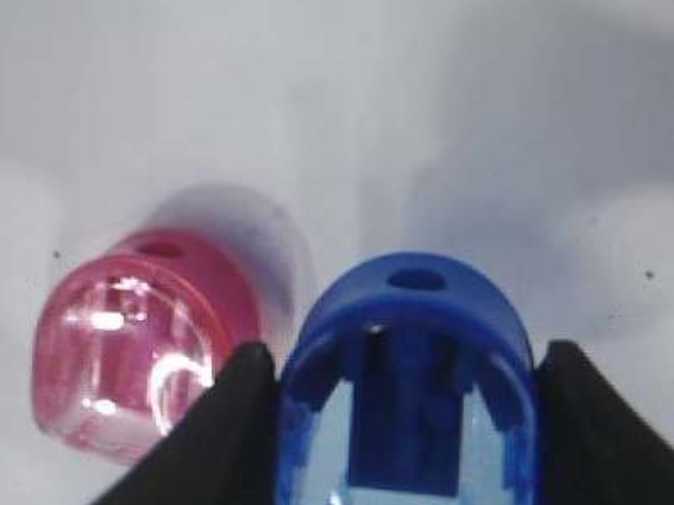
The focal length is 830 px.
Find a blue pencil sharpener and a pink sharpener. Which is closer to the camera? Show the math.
Blue pencil sharpener: pixel (408, 409), depth ~ 10.3 cm
Pink sharpener: pixel (143, 358), depth ~ 14.2 cm
Depths: 10.3 < 14.2
Closer: blue pencil sharpener
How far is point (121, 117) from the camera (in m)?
0.150
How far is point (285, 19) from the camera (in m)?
0.142
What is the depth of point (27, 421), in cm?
16.8
